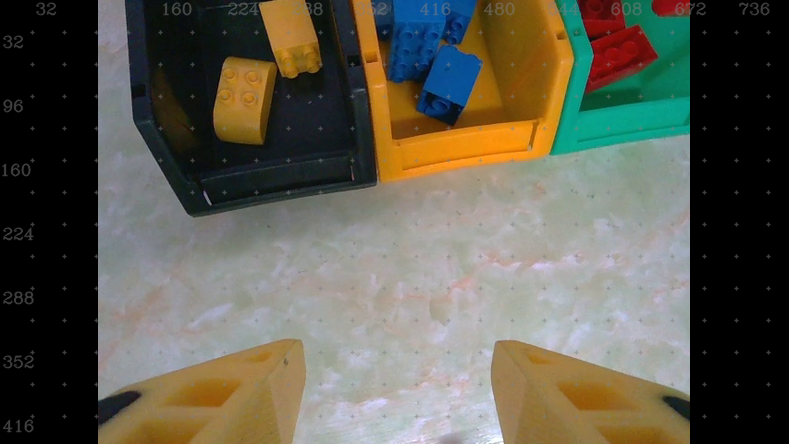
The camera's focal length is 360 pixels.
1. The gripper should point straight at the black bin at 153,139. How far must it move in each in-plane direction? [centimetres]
Shift 13 cm left and 2 cm up.
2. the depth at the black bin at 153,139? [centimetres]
Roughly 19 cm from the viewpoint.
